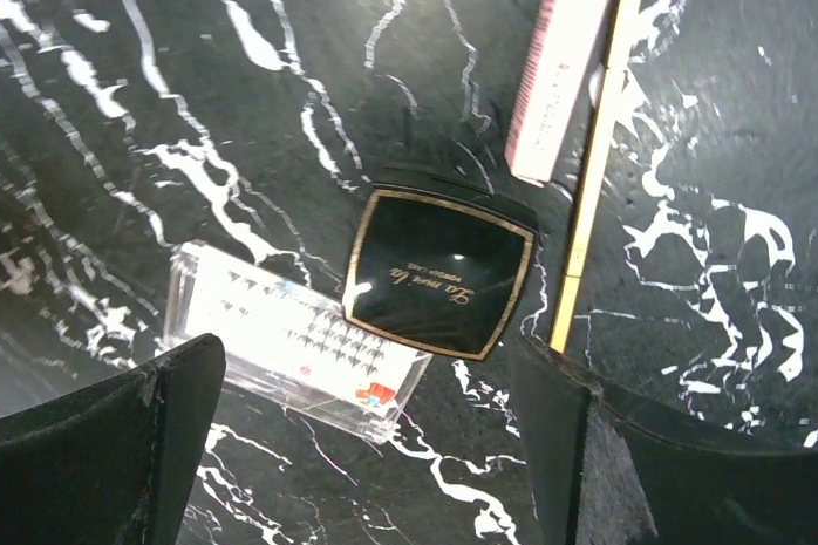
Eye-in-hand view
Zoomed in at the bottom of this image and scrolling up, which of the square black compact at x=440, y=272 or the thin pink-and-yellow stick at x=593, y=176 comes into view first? the square black compact
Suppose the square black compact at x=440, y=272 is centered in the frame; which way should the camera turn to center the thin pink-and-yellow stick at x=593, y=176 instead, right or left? right
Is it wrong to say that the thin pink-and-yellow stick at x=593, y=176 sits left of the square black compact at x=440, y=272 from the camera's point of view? yes
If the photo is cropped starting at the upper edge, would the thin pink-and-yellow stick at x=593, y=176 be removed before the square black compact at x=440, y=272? yes
